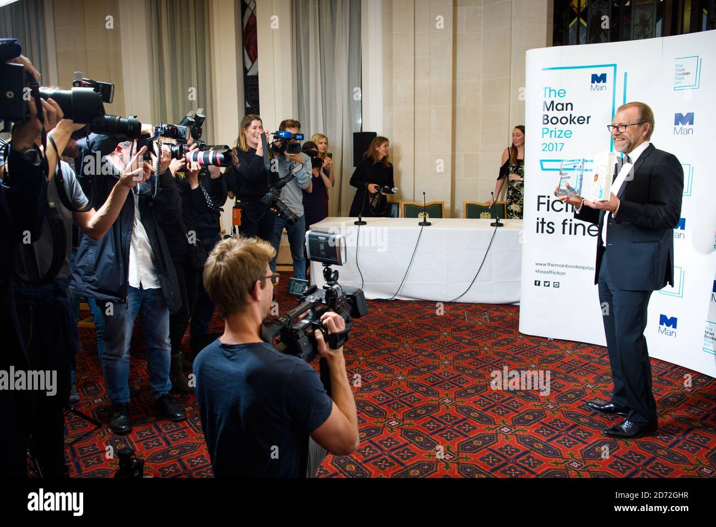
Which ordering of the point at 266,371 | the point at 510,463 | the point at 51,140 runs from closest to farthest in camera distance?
the point at 266,371, the point at 51,140, the point at 510,463

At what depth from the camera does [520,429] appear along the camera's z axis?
3.00 metres

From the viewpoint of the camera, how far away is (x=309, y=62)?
753cm

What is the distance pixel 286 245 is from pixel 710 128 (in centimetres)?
464

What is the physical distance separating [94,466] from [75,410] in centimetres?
28

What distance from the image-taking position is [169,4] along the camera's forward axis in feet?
24.9

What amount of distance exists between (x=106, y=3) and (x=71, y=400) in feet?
19.0

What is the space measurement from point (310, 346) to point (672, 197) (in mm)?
2056

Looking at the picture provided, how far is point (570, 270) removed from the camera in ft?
13.5

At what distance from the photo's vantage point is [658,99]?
3695mm

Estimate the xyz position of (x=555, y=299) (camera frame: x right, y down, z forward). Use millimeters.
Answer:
(1414, 254, 4254)

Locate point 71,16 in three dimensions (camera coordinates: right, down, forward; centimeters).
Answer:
(-354, -304, 733)

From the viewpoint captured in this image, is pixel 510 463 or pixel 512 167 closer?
pixel 510 463

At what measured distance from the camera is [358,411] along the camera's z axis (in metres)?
3.21

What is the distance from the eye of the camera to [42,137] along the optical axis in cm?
165

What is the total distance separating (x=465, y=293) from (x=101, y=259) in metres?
3.32

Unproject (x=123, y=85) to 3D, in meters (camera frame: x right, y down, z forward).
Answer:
(-2.98, -2.26, 7.54)

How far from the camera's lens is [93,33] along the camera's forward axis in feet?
24.0

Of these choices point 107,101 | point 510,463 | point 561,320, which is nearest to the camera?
point 107,101

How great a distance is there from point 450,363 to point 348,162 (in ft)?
14.1

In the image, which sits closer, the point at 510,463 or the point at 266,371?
the point at 266,371

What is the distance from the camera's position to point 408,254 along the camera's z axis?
17.5 ft
